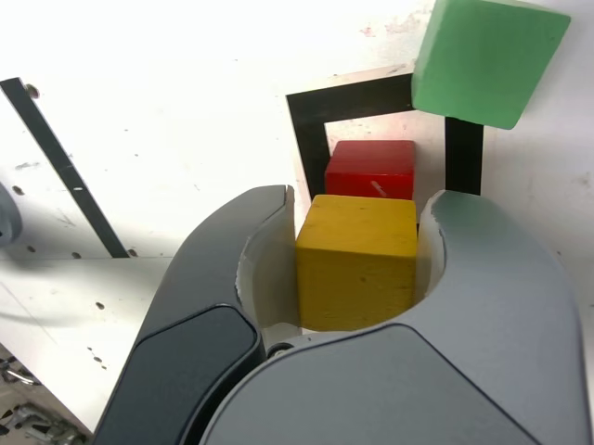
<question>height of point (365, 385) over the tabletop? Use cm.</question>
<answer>16.0 centimeters</answer>
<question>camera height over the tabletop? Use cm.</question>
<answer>19.1 centimeters</answer>
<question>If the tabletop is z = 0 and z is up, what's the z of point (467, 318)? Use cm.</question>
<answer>14.5 centimeters</answer>
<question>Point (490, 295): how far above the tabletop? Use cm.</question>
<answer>13.8 centimeters</answer>
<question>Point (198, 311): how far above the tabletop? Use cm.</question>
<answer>14.8 centimeters</answer>
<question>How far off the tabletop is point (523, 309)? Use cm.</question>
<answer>14.0 centimeters</answer>
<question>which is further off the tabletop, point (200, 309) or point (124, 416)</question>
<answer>Point (124, 416)</answer>
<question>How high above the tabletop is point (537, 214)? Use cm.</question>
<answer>0.0 centimeters</answer>
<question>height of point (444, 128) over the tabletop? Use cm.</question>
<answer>0.0 centimeters</answer>
